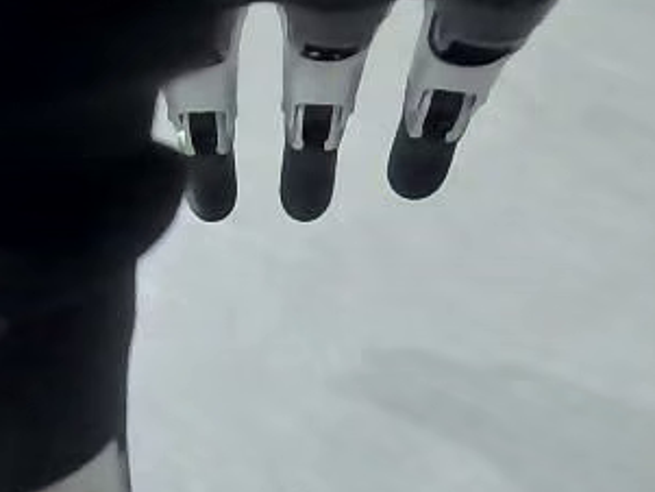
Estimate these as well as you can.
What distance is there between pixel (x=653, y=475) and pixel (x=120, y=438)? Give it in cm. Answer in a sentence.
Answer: The estimated distance from pixel (x=120, y=438) to pixel (x=653, y=475) is 13.6 centimetres.
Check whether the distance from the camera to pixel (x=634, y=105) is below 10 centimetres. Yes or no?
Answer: no
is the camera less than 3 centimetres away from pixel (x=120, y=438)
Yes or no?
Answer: no
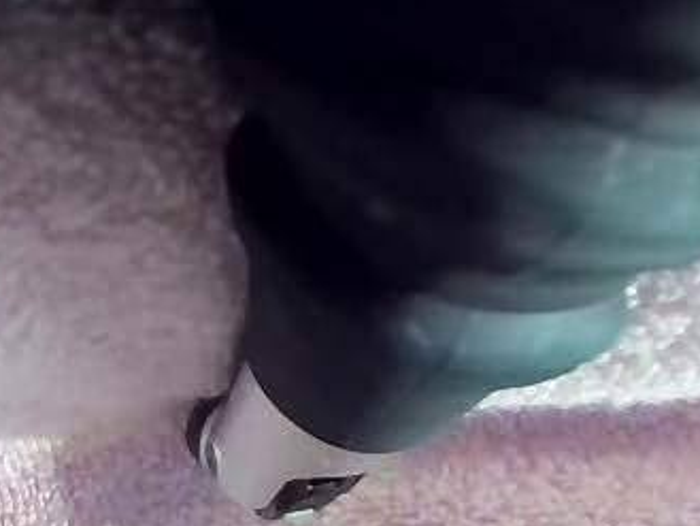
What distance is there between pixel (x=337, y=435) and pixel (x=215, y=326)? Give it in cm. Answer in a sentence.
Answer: The estimated distance from pixel (x=215, y=326) to pixel (x=337, y=435) is 2.6 centimetres.
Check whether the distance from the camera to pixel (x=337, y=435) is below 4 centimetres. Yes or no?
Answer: no
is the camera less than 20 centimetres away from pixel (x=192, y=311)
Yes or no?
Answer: yes
